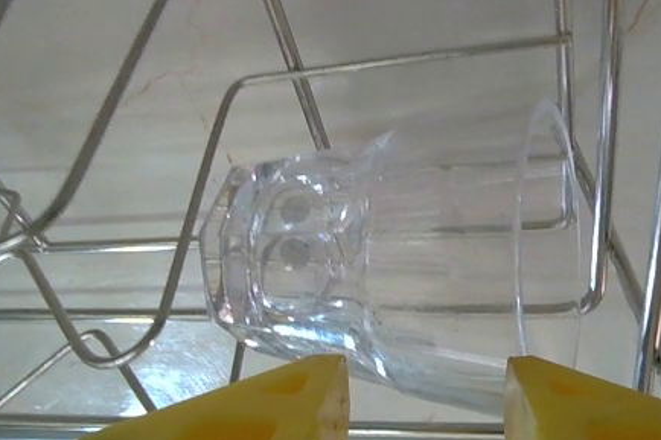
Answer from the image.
Sideways, where's the dish rack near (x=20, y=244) compared to the fingertips in cm?
left 16.9 cm

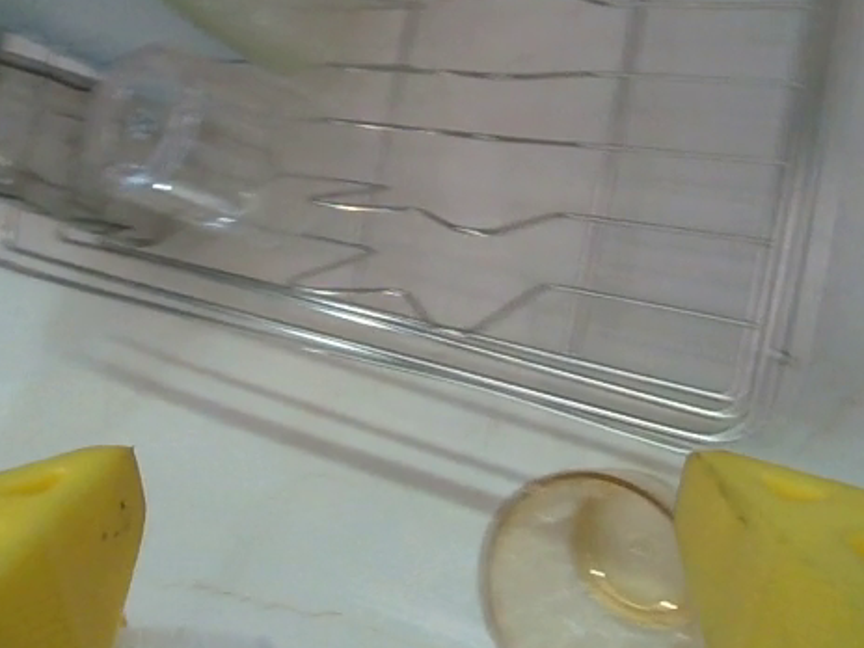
Sideways, where's the dish rack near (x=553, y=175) compared to the fingertips in cm?
right 6.7 cm

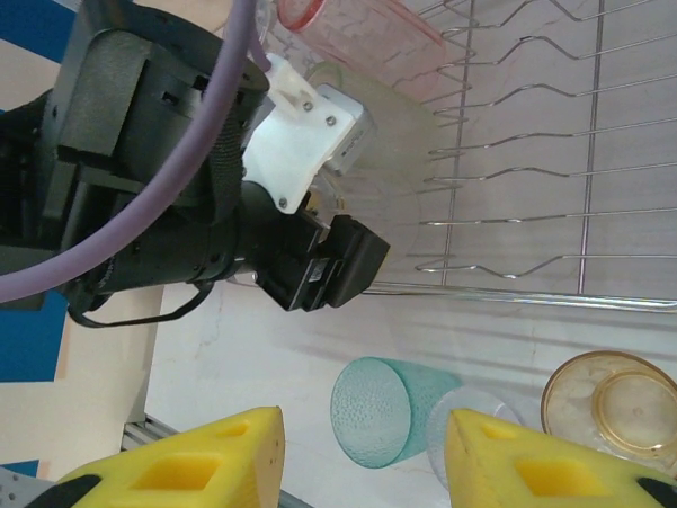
Sideways, where's the teal cup compared to the fingertips in cm?
right 1.5 cm

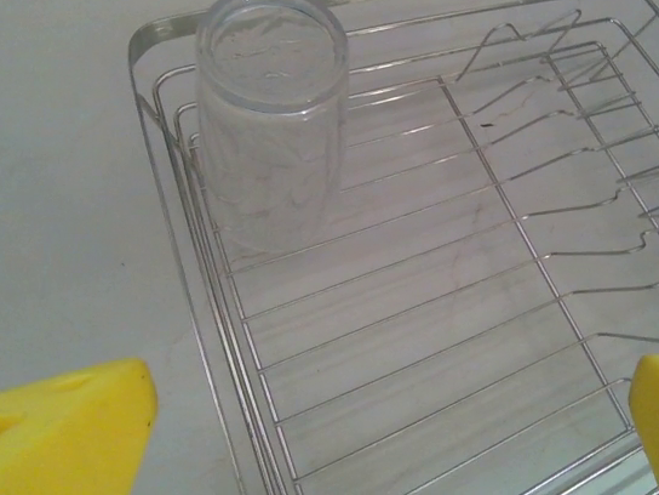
Sideways, where's the dish rack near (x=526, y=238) compared to the fingertips in cm?
right 10.5 cm

